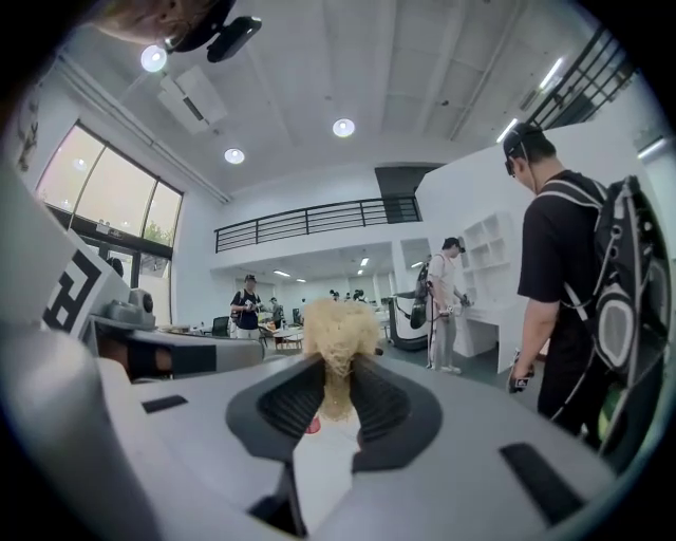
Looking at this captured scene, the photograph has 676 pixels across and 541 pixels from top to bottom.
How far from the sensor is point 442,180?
2553 millimetres

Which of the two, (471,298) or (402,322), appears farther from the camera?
(402,322)

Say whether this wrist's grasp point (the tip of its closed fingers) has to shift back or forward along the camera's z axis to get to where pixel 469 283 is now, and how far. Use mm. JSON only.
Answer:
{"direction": "forward", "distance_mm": 2080}

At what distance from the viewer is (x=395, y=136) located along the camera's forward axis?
389.3 centimetres

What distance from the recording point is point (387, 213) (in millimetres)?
3946

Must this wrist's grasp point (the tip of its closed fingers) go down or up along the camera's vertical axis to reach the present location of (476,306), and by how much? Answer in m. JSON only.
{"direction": "down", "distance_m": 0.395}

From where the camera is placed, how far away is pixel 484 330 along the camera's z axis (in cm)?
178.1

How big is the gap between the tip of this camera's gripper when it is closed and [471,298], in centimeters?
289.2

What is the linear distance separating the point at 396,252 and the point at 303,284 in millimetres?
3476

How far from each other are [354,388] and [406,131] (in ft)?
20.84

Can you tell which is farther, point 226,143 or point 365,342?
point 226,143

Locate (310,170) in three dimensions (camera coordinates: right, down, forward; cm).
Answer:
(-88.8, -289.6, 400.5)

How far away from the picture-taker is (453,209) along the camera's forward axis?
93.90 inches

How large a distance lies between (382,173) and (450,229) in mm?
2718

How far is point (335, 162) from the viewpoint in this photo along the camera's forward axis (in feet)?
12.93

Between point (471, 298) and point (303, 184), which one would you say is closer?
point (471, 298)

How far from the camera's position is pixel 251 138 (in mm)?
3295

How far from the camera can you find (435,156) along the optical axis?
12.240 feet

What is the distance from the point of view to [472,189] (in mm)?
1851

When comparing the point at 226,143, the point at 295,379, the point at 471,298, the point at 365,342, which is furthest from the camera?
the point at 226,143

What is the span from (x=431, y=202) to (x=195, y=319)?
6.06 meters

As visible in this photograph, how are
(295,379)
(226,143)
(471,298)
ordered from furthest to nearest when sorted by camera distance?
1. (226,143)
2. (471,298)
3. (295,379)

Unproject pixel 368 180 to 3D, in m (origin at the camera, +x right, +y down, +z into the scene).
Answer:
(0.758, -2.635, 4.110)

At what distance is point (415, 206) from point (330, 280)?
3.65 m

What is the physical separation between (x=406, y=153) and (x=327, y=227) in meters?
3.23

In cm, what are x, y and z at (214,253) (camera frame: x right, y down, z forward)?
(-370.8, -58.2, 392.8)

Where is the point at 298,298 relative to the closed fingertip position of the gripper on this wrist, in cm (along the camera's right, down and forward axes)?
(-154.4, 87.3, 547.5)
